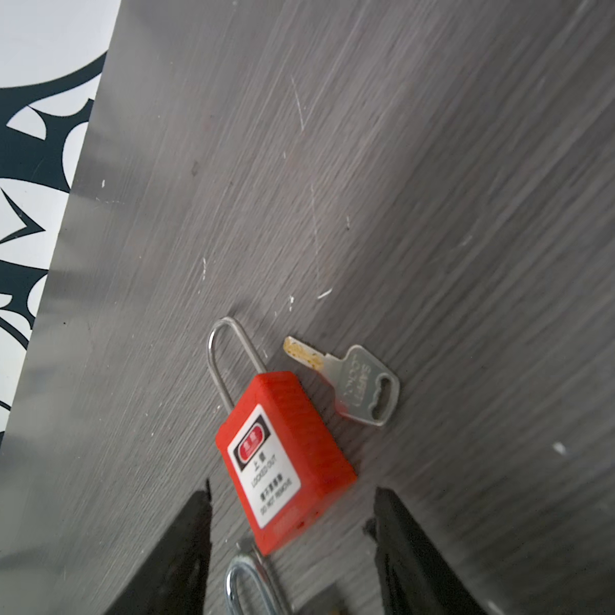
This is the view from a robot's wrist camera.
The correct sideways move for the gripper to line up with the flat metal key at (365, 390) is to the right.
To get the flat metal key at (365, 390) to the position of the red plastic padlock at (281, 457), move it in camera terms 1.1 inches to the left, 0.8 inches down and 0.1 inches back.
